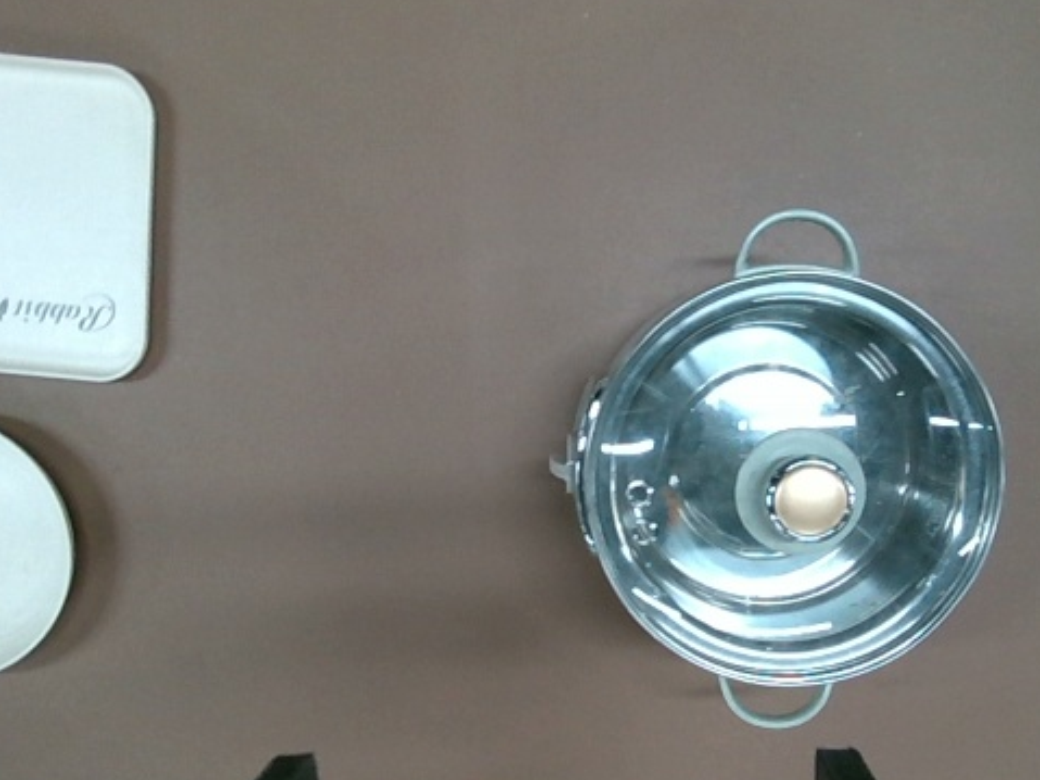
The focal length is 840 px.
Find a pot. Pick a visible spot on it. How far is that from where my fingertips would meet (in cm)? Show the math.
Where the fingertips would meet: at (568, 765), depth: about 16.4 cm
Pot: at (795, 502), depth: about 43.1 cm
Forward = object depth - fingertip depth = 43.1 - 16.4 = 26.7 cm
Right of the fingertips: about 9.8 cm
Down from the fingertips: about -3.8 cm
Straight-line distance = sqrt(forward^2 + right^2 + down^2) = sqrt(26.7^2 + 9.8^2 + (-3.8)^2) = 28.7 cm
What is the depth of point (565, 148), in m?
0.591
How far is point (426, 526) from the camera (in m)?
0.622
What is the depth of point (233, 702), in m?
0.638
